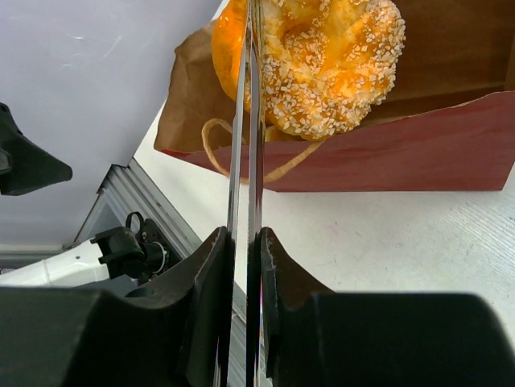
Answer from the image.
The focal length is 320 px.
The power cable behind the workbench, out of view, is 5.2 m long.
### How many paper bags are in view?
Just one bag.

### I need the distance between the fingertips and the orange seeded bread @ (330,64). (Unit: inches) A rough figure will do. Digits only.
5

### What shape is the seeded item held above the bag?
It is round, like a ring.

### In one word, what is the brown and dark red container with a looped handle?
Bag

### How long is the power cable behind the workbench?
The power cable is 5.2 m long.

